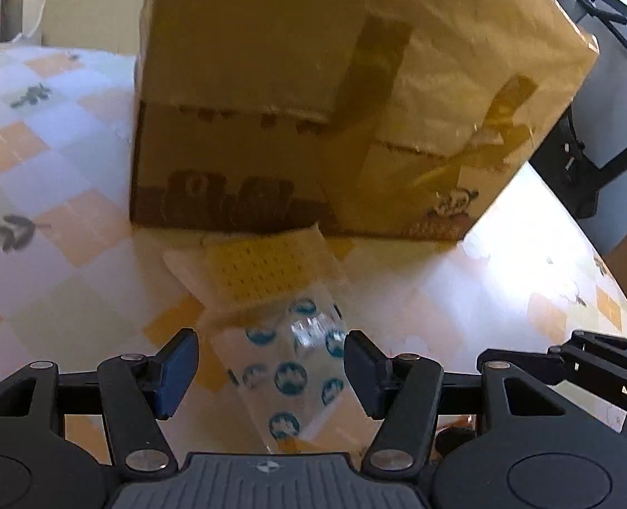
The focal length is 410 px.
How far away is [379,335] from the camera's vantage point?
0.267 meters

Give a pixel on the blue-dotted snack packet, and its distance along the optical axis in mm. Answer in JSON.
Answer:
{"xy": [296, 364], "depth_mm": 195}

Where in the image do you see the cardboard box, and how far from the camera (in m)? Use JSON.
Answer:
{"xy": [332, 87], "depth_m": 0.203}

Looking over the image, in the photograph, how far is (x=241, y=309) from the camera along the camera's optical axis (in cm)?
22.7

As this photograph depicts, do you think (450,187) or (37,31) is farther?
(37,31)

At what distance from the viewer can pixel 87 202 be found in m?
0.247

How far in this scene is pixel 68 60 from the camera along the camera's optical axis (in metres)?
0.349

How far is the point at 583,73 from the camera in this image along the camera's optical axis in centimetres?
23.4

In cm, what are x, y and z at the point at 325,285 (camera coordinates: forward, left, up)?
(25.2, -0.7, -1.9)

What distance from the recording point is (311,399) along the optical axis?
195 millimetres

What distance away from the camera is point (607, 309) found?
1.410 ft

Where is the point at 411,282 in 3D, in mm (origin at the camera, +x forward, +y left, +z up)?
(312, -74, -21)

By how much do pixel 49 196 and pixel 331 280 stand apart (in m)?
0.196

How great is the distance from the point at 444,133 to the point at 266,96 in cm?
11.4

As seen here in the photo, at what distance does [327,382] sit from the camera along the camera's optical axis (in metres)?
0.199

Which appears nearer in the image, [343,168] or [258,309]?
[258,309]

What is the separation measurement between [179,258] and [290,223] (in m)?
0.079

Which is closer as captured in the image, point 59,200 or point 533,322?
point 59,200

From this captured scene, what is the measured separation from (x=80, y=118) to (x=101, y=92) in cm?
4.9
